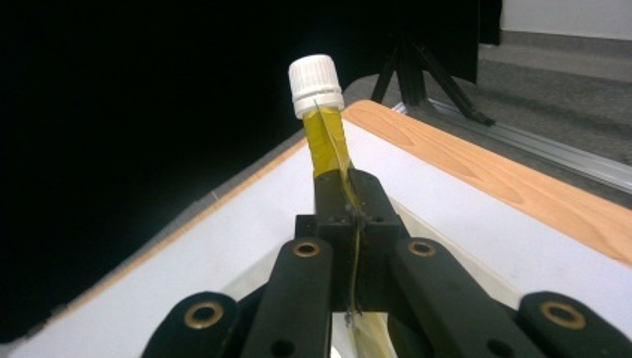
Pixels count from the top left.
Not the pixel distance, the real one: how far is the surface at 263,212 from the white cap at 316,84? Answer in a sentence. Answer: As the crow flies, the surface at 263,212 to the white cap at 316,84 is 0.299 meters.
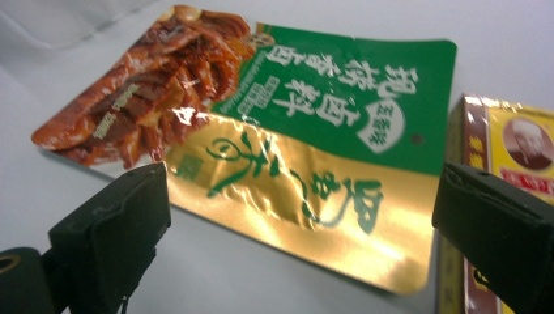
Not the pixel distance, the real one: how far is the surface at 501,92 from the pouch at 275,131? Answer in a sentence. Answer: As the crow flies, the surface at 501,92 to the pouch at 275,131 is 0.156 meters.
